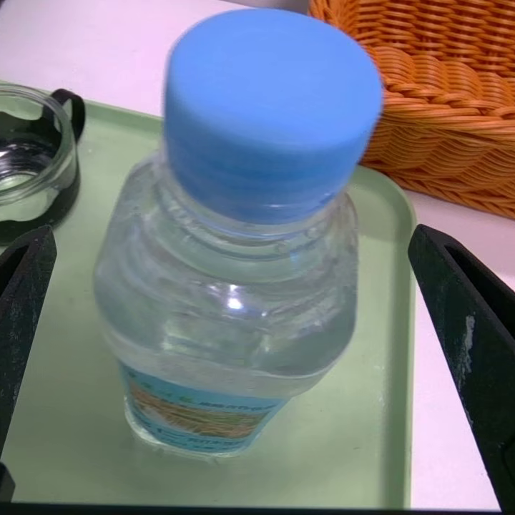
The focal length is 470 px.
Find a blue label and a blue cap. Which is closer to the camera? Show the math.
Blue label: pixel (194, 410), depth ≈ 12.5 cm
Blue cap: pixel (269, 107), depth ≈ 6.2 cm
Depths: 6.2 < 12.5
Answer: blue cap
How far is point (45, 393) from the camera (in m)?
0.210
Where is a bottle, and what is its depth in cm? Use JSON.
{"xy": [229, 286], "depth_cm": 8.8}
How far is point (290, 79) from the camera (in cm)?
6.5
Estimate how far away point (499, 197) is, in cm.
26.8
